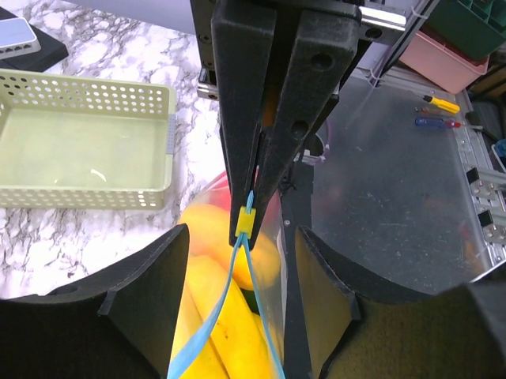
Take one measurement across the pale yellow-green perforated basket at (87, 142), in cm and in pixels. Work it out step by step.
Real span ≈ 21.5 cm
Edge pixels: (85, 208), (88, 78)
Apparent span = sqrt((88 - 85)^2 + (208 - 78)^2) = 130 px
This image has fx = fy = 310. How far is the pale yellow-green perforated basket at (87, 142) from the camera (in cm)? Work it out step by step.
Distance from the camera = focal length * real span / apparent span = 310 * 21.5 / 130 = 51.3 cm
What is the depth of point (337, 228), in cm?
57.6
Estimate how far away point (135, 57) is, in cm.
66.3
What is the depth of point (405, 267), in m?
0.570
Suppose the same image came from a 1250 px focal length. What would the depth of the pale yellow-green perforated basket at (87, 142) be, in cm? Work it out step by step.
Distance from the camera = focal length * real span / apparent span = 1250 * 21.5 / 130 = 206.7 cm
